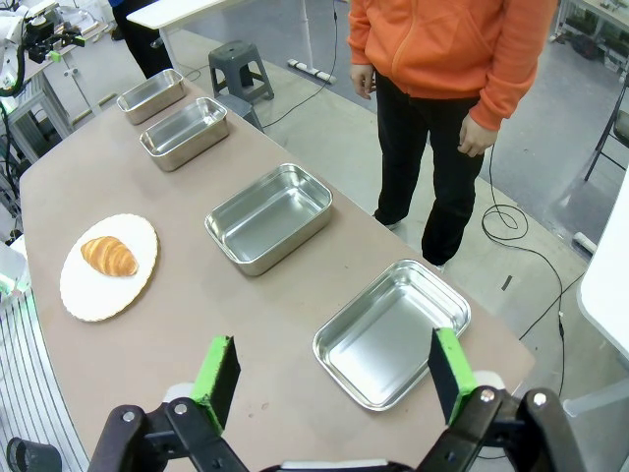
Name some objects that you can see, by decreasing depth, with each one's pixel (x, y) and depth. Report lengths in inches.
- gray plastic stool: [233, 58], 72.9 in
- gray plastic stool: [241, 107], 60.1 in
- rectangular metal tray: [140, 103], 34.5 in
- rectangular metal tray: [183, 135], 29.4 in
- rectangular metal tray: [260, 225], 23.1 in
- croissant: [108, 256], 21.3 in
- white round plate: [88, 295], 21.0 in
- rectangular metal tray: [376, 347], 17.8 in
- white table: [603, 291], 17.4 in
- white table: [285, 404], 16.6 in

